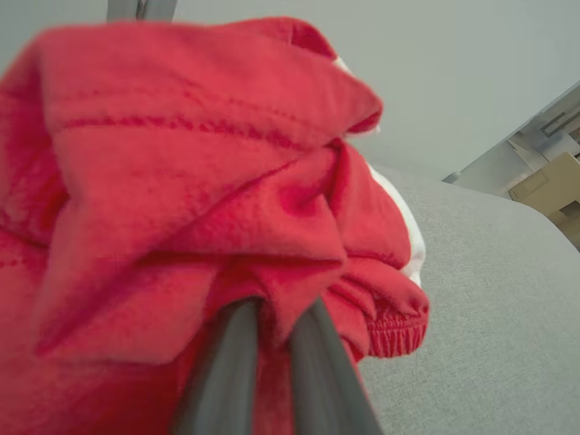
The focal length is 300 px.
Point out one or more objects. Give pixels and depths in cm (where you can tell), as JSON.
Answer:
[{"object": "clothing", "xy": [165, 181]}, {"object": "seat", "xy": [480, 302], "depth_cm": 30.7}]

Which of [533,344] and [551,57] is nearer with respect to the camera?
[533,344]

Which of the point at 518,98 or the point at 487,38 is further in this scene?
the point at 518,98

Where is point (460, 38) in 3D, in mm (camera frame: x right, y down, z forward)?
(326, -341, 603)

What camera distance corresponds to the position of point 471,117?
796 millimetres

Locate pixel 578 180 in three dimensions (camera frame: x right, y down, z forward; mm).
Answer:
(1778, -224, 1906)

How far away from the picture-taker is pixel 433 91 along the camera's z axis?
2.266 ft

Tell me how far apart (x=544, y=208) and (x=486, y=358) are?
7.606ft

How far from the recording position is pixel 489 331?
0.284 meters

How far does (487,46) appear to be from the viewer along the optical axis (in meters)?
0.635

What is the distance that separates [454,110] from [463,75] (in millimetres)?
97

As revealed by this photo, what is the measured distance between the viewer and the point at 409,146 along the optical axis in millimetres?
815

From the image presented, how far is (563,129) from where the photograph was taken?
3245 mm

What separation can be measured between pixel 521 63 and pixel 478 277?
2.055 ft

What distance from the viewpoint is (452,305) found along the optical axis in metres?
0.280

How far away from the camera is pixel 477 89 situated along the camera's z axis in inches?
28.44

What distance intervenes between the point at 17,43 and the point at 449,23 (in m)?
0.698

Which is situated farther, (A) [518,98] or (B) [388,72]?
(A) [518,98]
